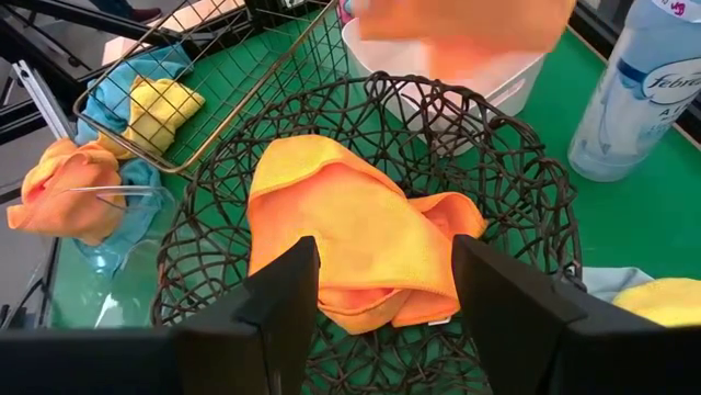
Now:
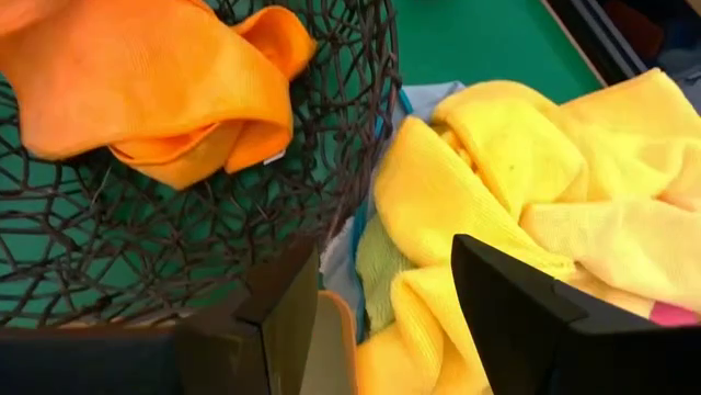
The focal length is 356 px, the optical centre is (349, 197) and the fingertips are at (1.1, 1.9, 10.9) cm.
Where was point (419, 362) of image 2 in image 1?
out of view
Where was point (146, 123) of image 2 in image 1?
[340, 278]
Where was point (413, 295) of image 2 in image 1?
out of view
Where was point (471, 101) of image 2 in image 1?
[662, 304]
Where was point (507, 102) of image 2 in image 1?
out of view
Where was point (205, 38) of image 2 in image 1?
[396, 218]
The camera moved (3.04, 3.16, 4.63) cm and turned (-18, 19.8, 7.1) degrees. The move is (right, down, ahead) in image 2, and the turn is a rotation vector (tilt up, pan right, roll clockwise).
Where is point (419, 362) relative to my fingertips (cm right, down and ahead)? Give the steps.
In image 1: out of view, so can't triangulate
Depth ≈ 18.6 cm
Right of the camera = (x - centre x) × depth / focal length = (419 - 349) × 18.6 / 356 = 3.7 cm
Down from the camera = (y - centre y) × depth / focal length = (362 - 197) × 18.6 / 356 = 8.6 cm
Offset = (right, down, depth) - fingertips = (3.7, 8.6, 18.6) - (1.1, 1.9, 10.9) = (2.6, 6.7, 7.7) cm
Between the fingers? no
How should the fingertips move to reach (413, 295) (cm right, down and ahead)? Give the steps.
In image 1: out of view, so can't triangulate
Depth ≈ 19.1 cm
Right of the camera = (x - centre x) × depth / focal length = (413 - 349) × 19.1 / 356 = 3.4 cm
Down from the camera = (y - centre y) × depth / focal length = (295 - 197) × 19.1 / 356 = 5.3 cm
Offset = (right, down, depth) - fingertips = (3.4, 5.3, 19.1) - (1.1, 1.9, 10.9) = (2.3, 3.4, 8.2) cm
Between the fingers? no
